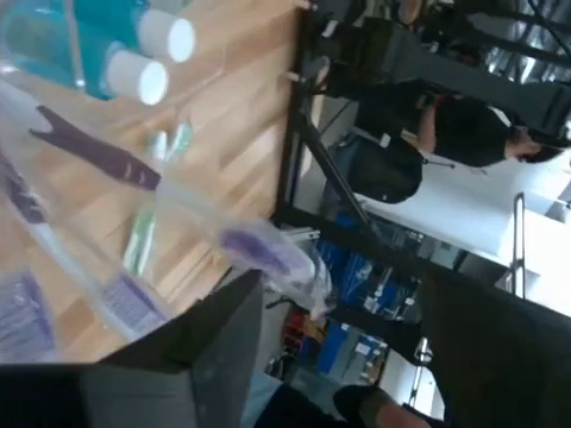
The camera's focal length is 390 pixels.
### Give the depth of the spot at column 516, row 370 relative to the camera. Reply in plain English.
Estimated at 6.2 cm.

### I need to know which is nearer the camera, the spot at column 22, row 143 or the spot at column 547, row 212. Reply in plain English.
The spot at column 22, row 143 is nearer.

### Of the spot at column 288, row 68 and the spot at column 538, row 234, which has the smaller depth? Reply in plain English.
The spot at column 288, row 68, it seems.

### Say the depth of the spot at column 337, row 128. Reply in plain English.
Roughly 380.5 cm from the viewpoint.

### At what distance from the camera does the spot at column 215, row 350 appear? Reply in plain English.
6.6 cm or so.

